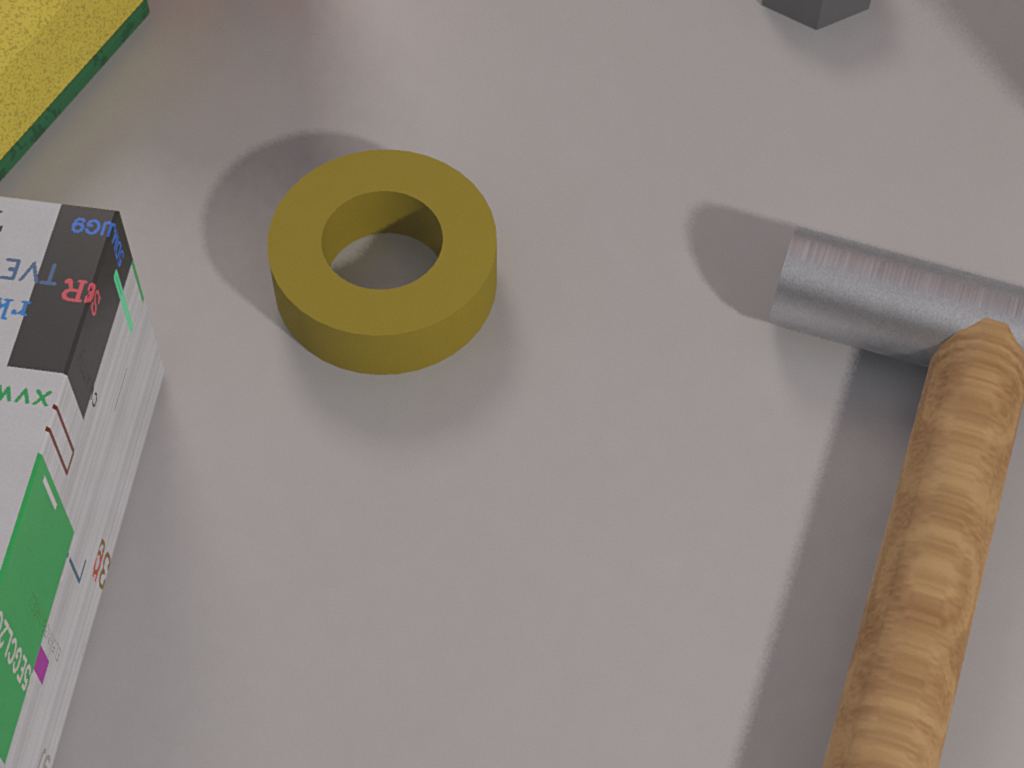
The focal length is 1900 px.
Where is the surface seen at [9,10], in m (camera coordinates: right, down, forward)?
(-0.137, -0.102, 0.516)

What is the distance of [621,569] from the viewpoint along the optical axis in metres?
0.469

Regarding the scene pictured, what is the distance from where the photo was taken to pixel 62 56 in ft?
1.741

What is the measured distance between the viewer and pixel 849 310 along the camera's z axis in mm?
485

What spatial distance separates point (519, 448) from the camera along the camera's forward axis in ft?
1.597

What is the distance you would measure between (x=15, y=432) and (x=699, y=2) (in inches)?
10.29

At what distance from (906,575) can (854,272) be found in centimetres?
8.5

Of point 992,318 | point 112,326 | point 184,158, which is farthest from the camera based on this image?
point 184,158

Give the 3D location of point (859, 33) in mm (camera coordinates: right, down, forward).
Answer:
(103, -104, 562)

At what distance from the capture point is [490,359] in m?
0.501

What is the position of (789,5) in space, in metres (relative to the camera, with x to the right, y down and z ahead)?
(0.082, -0.112, 0.561)

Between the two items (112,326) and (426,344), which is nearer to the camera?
(112,326)

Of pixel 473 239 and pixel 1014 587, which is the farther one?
pixel 473 239

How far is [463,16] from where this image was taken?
22.23 inches

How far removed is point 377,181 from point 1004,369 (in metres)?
0.170

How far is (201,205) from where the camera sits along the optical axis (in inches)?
20.75

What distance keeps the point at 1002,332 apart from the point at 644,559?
4.20 inches

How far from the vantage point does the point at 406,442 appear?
0.488 metres

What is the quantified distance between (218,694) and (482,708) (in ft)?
0.207

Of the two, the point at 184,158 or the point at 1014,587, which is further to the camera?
the point at 184,158

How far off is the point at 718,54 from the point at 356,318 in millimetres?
148

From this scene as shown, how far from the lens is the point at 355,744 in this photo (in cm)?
44.5

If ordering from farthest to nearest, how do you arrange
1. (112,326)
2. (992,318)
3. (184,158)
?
(184,158), (992,318), (112,326)
